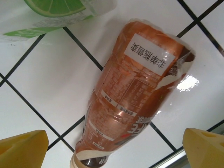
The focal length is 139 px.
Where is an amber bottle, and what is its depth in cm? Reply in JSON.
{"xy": [140, 95], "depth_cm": 8.9}
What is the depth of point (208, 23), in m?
0.13
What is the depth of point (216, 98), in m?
0.14
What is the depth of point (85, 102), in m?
0.16
